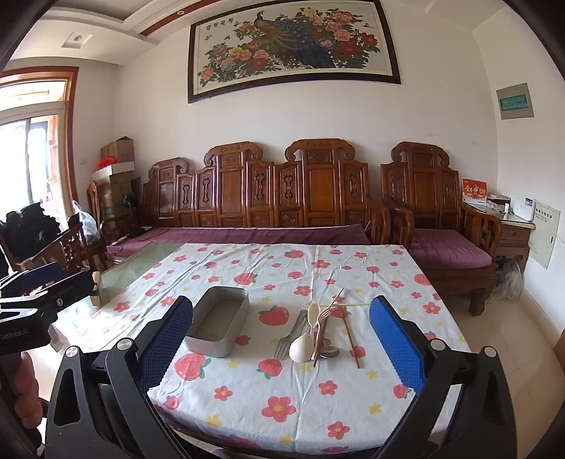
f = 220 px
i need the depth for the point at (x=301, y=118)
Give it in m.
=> 1.490 m
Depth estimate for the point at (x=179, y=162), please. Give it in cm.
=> 176.6 cm
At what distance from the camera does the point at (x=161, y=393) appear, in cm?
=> 30.1 cm
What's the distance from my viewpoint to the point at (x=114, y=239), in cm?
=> 154.6 cm
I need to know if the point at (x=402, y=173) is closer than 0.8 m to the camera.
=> no
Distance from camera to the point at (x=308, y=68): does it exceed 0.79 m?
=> yes
